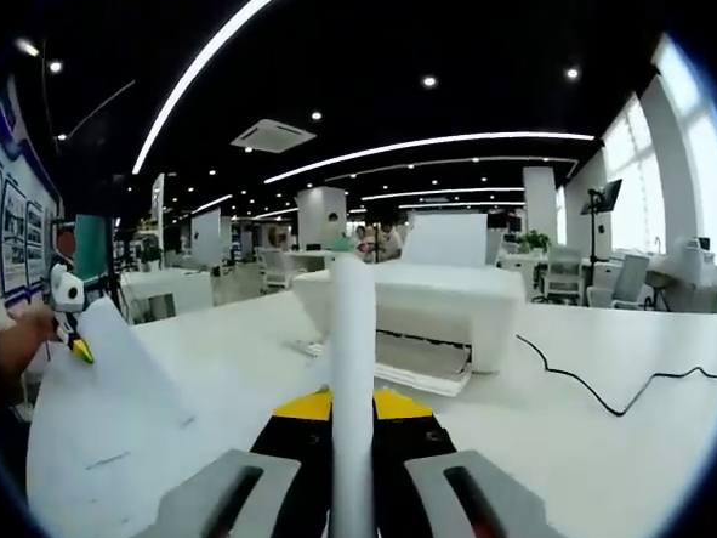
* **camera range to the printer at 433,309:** 337 mm
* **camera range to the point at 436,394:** 319 mm
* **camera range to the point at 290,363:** 428 mm
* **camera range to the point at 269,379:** 366 mm
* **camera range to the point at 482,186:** 5174 mm
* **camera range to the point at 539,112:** 2481 mm
